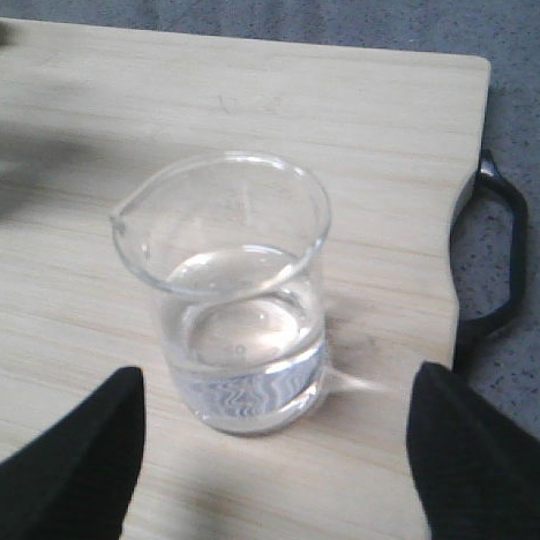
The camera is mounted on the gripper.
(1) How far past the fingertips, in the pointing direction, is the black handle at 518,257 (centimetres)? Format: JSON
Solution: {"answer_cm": 9.6}
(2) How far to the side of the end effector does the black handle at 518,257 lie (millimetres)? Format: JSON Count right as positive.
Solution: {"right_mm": 87}
